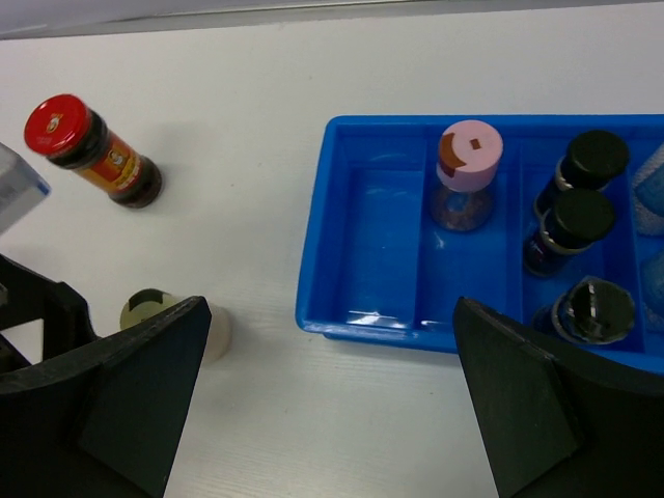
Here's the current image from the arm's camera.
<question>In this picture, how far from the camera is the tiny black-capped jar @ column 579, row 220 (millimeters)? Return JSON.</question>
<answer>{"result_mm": 277}</answer>
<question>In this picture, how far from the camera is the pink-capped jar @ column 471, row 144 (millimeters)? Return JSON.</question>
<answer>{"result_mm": 309}</answer>
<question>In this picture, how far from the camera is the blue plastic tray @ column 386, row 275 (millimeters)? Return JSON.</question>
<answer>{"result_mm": 399}</answer>
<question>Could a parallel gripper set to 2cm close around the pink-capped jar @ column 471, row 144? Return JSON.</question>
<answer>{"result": false}</answer>
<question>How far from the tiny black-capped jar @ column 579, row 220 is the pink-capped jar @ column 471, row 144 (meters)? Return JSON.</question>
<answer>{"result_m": 0.092}</answer>
